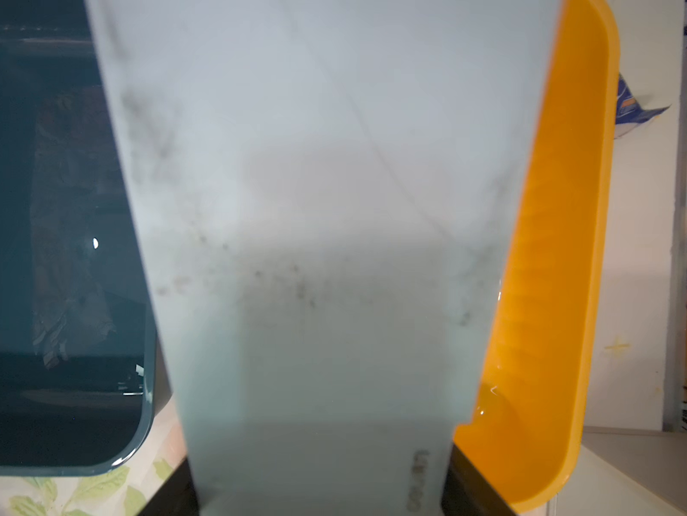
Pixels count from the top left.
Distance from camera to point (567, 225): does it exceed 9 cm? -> yes
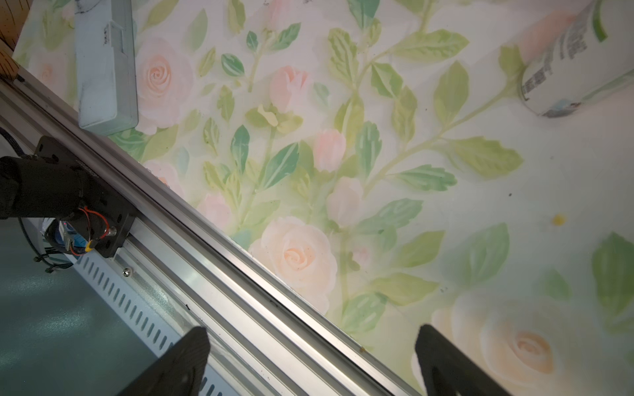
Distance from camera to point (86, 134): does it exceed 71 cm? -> no
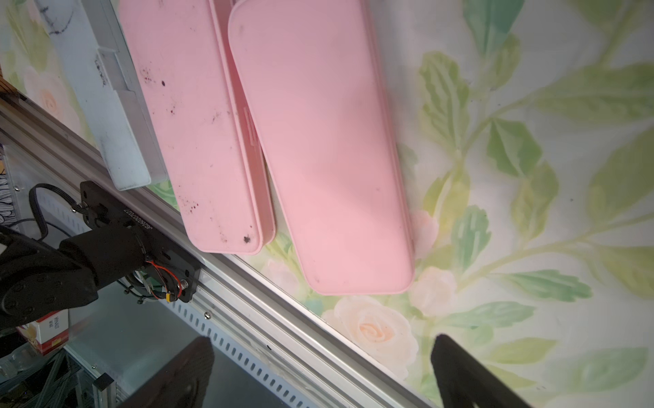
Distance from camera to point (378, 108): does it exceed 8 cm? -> yes
